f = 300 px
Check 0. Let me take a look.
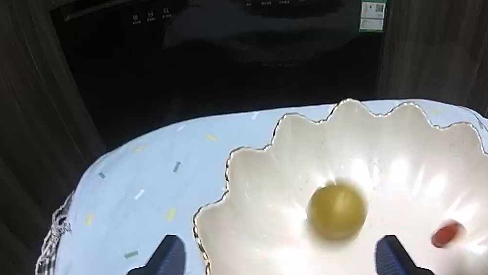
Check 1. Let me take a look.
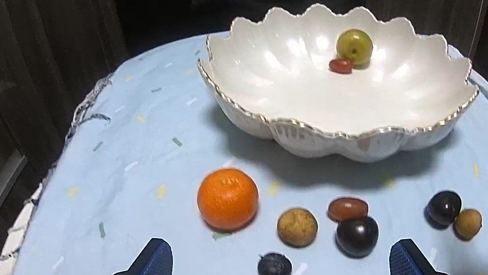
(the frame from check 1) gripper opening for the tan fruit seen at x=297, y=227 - 0.027m
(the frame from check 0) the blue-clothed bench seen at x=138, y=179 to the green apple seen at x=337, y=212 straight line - 0.220m
